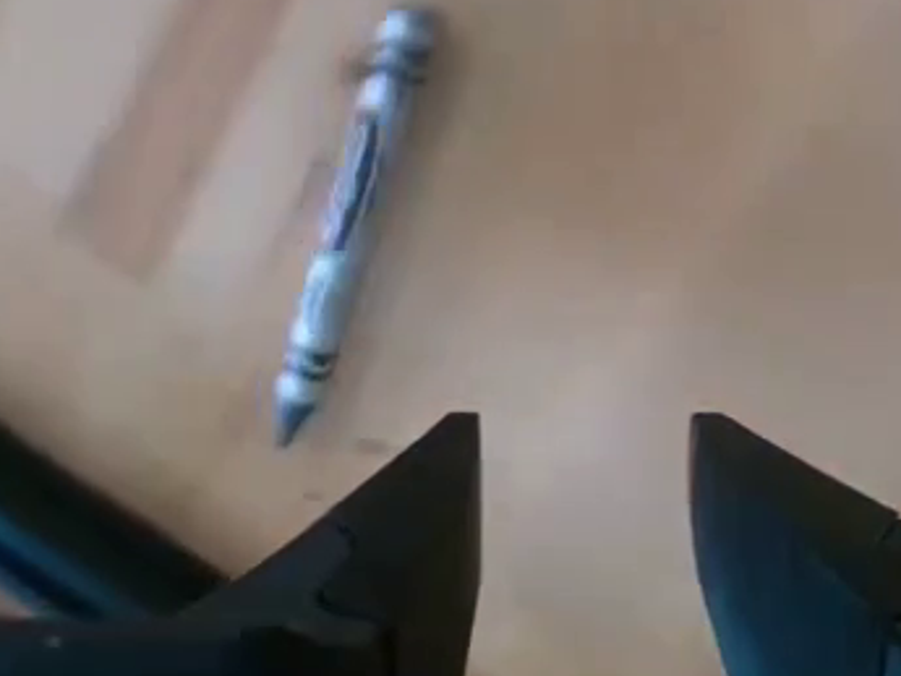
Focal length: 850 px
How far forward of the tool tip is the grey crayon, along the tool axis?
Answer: 6.0 cm
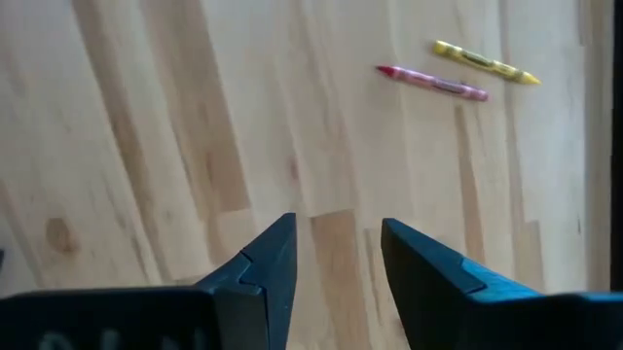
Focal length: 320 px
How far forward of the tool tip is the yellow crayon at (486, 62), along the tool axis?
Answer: 17.4 cm
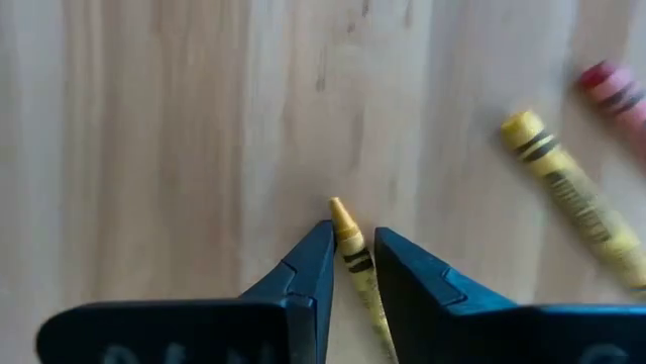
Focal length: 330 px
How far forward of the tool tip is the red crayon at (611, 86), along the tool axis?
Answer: 0.6 cm
